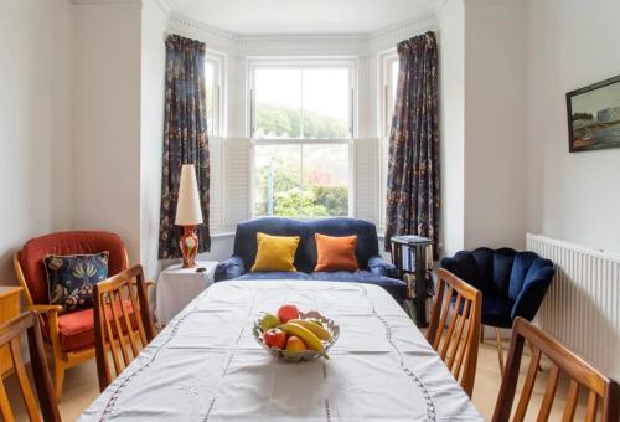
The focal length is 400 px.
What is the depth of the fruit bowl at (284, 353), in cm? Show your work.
Endpoints: (253, 335), (340, 332)
Real size ≈ 25.6 cm
Size in the image = √((340 - 253)² + (335 - 332)²) = 87 px
Depth = focal length · real size / size in the image = 400 · 25.6 / 87 = 117.7 cm
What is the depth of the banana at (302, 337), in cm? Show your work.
Endpoints: (283, 324), (328, 356)
Real size ≈ 16.2 cm
Size in the image = √((328 - 283)² + (356 - 324)²) = 55 px
Depth = focal length · real size / size in the image = 400 · 16.2 / 55 = 117.8 cm
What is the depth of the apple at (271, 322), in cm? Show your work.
Endpoints: (258, 322), (280, 322)
Real size ≈ 7.2 cm
Size in the image = 280 - 258 = 22 px
Depth = focal length · real size / size in the image = 400 · 7.2 / 22 = 130.9 cm
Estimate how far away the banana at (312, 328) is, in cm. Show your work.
Endpoints: (293, 319), (330, 339)
Real size ≈ 13.0 cm
Size in the image = √((330 - 293)² + (339 - 319)²) = 42 px
Depth = focal length · real size / size in the image = 400 · 13.0 / 42 = 123.8 cm
